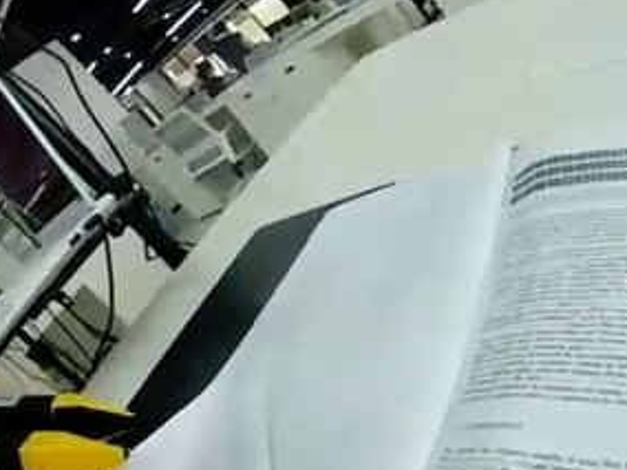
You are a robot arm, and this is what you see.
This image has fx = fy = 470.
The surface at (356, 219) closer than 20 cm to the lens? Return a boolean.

False

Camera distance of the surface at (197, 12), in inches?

Estimated at 207.4 in.

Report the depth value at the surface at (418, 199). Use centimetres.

It's about 33.5 cm away.

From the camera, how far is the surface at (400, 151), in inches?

Somewhere near 17.7 in.

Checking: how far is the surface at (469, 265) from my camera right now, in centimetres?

About 23.9 cm from the camera.

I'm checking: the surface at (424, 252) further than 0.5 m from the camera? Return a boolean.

False

